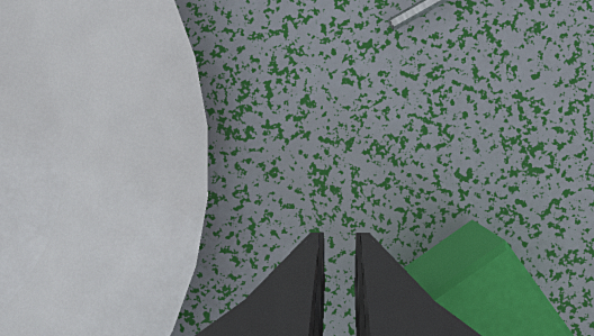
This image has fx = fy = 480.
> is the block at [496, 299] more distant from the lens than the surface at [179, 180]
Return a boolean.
False
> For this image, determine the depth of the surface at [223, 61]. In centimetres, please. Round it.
15 centimetres.
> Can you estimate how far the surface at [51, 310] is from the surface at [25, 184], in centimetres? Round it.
4 centimetres.
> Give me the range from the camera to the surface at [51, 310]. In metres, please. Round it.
0.15 metres.
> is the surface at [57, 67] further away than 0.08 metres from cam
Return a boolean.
True
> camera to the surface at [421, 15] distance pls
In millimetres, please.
142 millimetres.
